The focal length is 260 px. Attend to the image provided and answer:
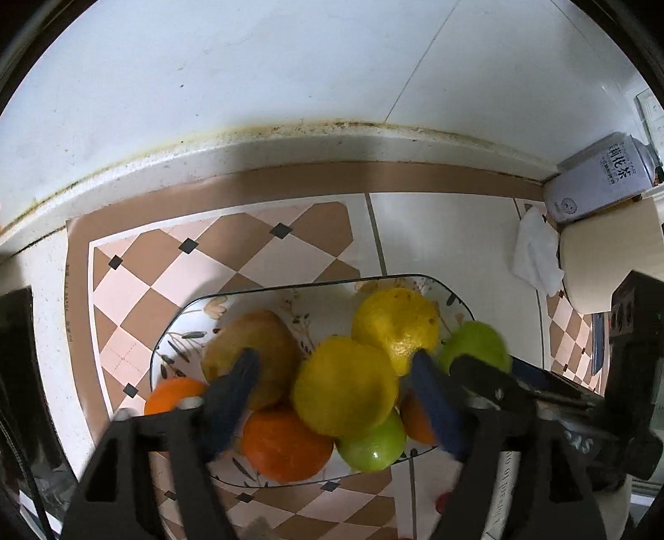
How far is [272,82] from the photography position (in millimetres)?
138

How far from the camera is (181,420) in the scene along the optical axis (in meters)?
0.058

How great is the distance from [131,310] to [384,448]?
234 mm

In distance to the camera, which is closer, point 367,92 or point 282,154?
point 367,92

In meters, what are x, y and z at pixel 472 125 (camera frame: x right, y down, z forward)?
(0.144, -0.151, 0.206)

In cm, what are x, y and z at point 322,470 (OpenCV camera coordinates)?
(-0.8, 16.0, 16.0)

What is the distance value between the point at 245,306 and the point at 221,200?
102 mm

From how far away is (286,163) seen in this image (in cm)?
22.3

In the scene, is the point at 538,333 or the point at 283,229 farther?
the point at 538,333

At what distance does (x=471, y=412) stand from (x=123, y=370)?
0.259 m

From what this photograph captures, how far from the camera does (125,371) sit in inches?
6.46

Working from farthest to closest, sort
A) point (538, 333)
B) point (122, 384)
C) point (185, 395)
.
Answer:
point (538, 333)
point (122, 384)
point (185, 395)

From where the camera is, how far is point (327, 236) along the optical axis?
0.222 m

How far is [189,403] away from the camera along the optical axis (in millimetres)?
68

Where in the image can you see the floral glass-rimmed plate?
[289,289]

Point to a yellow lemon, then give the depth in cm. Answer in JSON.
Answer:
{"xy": [346, 386], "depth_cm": 11.9}

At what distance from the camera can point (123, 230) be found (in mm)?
186

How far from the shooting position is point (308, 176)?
0.228 m

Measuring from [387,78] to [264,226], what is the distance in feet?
0.513
